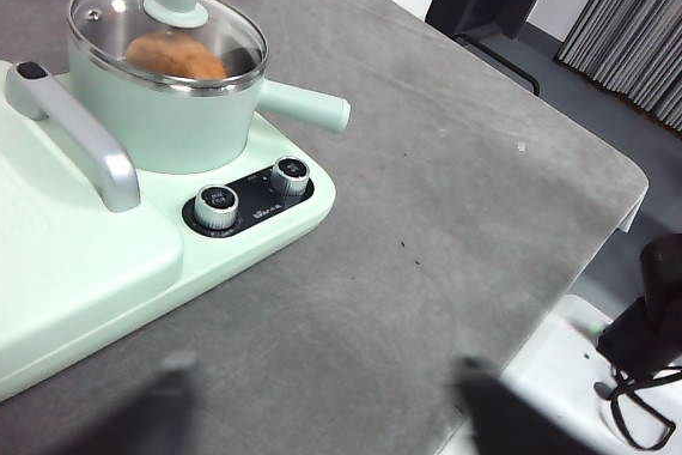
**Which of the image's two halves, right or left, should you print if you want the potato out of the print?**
Right

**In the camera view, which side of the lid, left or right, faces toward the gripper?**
Right

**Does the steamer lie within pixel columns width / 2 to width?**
No

